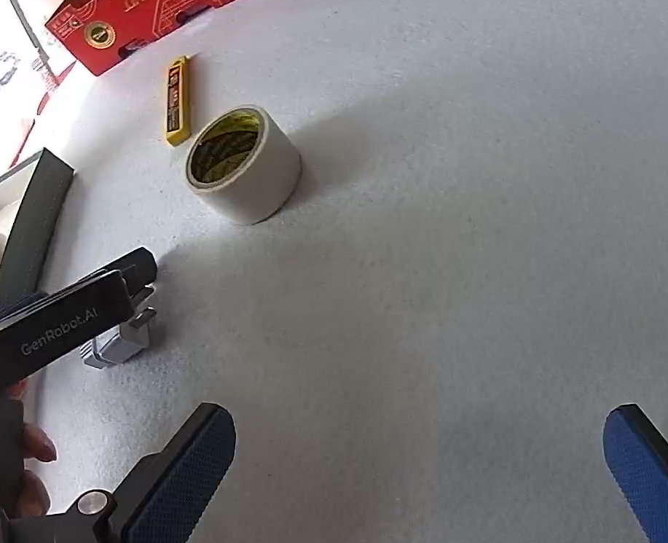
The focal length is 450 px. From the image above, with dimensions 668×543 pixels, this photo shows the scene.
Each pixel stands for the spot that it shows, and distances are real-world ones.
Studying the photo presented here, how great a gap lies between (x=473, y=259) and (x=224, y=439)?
103 mm

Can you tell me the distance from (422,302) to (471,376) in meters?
0.03

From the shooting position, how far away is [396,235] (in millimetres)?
171

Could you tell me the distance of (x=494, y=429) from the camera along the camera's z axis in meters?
0.13

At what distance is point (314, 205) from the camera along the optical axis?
0.19 metres

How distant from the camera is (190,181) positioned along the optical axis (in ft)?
0.63

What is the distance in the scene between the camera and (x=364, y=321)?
0.16m

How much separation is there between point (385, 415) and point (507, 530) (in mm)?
56

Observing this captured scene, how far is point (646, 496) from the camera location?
0.07m

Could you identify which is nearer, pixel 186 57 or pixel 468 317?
pixel 468 317

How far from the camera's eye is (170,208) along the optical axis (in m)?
0.24

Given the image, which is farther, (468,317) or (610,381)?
(468,317)

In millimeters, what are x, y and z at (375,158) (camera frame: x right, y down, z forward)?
(17, -49, 191)

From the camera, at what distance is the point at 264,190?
189mm

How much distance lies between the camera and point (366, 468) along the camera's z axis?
14.1cm

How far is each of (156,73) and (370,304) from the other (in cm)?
28.9

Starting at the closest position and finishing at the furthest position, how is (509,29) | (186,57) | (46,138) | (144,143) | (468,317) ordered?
(468,317) → (509,29) → (144,143) → (186,57) → (46,138)

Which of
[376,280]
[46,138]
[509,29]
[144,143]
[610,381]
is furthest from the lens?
[46,138]

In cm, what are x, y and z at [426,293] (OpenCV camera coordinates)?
(3.3, 0.8, 15.7)

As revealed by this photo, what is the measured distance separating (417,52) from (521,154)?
0.291ft

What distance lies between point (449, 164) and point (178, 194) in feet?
0.49

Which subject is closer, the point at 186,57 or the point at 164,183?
the point at 164,183

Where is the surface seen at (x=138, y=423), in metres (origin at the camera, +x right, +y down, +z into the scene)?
(-0.096, 0.070, 0.191)
